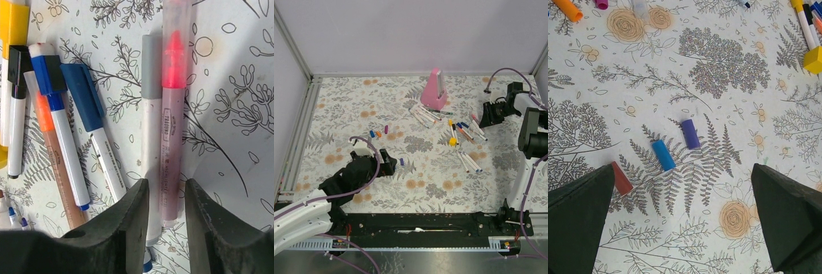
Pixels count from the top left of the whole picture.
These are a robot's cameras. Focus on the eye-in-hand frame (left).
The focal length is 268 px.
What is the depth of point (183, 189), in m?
0.156
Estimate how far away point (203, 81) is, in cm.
13.2
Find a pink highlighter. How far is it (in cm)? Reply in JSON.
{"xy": [173, 136], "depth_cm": 14.3}
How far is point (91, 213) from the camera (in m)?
0.197
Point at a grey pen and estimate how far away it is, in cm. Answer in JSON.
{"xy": [151, 123], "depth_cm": 14.6}
